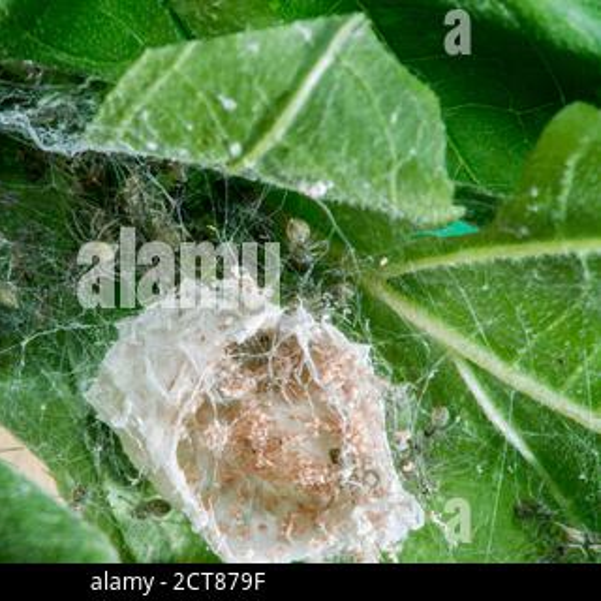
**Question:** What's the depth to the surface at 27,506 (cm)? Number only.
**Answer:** 10.1

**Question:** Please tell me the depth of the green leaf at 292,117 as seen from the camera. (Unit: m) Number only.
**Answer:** 0.107

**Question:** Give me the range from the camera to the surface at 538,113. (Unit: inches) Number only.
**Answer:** 4.7

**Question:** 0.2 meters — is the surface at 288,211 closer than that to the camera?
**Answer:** Yes

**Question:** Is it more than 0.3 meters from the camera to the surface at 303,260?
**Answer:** No

